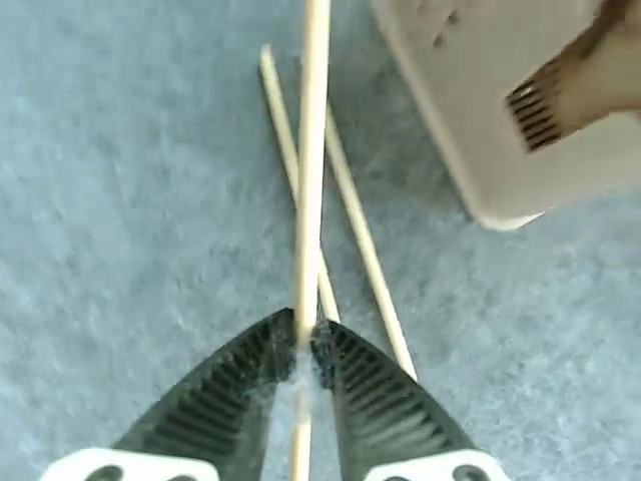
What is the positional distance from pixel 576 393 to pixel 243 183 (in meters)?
0.187

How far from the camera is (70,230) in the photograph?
0.647 ft

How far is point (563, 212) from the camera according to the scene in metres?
0.226

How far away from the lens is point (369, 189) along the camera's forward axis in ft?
0.704

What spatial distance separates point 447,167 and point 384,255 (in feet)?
0.174

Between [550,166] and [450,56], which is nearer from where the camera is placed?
[550,166]

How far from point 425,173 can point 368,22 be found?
0.077 metres

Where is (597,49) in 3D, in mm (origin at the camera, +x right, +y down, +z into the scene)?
(73, -53, 125)

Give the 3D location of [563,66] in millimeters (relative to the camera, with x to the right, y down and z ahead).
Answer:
(70, -53, 138)

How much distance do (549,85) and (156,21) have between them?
6.61 inches

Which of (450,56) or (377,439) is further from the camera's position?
(450,56)

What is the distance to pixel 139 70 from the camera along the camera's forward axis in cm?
20.3

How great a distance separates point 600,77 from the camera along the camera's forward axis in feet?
0.413

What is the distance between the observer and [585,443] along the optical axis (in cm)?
21.5

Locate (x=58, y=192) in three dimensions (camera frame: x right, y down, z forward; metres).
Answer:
(-0.119, -0.021, 0.197)

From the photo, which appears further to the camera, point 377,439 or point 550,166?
point 550,166

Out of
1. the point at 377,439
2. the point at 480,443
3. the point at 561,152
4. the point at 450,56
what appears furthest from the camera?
the point at 480,443

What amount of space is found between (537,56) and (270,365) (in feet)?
0.392

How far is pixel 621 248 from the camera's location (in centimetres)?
22.8

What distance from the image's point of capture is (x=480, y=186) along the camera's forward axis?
20.6 centimetres

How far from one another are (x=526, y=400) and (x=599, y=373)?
0.132 feet

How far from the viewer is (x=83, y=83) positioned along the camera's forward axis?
200mm

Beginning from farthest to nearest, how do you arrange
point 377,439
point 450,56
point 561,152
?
point 450,56 → point 561,152 → point 377,439
